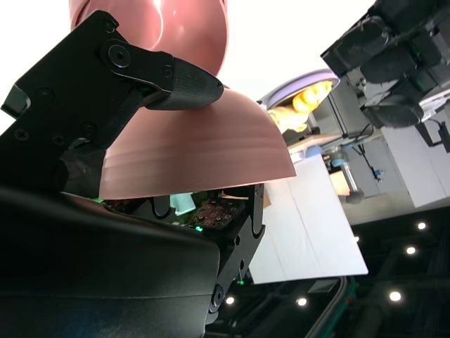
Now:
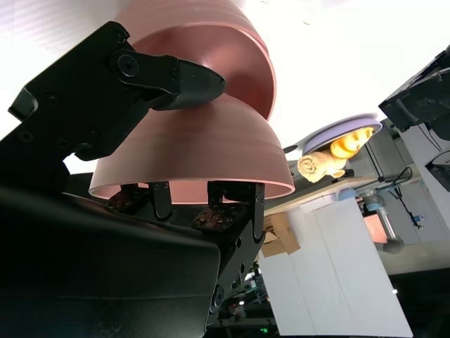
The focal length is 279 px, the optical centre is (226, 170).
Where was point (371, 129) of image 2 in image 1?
[330, 83]
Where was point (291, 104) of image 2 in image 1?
[252, 58]
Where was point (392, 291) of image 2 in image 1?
[354, 238]
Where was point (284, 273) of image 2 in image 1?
hidden
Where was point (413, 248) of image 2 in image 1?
[374, 200]
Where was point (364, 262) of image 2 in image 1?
[329, 213]
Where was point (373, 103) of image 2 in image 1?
hidden
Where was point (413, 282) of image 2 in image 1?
[372, 230]
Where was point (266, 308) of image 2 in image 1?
hidden
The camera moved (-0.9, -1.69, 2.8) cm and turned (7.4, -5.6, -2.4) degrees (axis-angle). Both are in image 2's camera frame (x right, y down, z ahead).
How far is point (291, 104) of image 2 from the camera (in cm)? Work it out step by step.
Same point in image 1: (252, 58)
Lens distortion: small
Without the rotation = (252, 58) rotated by (-7.4, 5.6, 2.4) degrees = (282, 98)
Shift in x = 282 - 291 = -9 px, too small to triangulate
Depth by eye: about 45.1 cm
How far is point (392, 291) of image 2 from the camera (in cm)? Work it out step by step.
Same point in image 1: (354, 238)
Lens distortion: small
Without the rotation = (354, 238) rotated by (-7.4, 5.6, 2.4) degrees = (391, 289)
Shift in y = 289 - 291 = -2 px, too small to triangulate
Depth by eye: about 173.0 cm
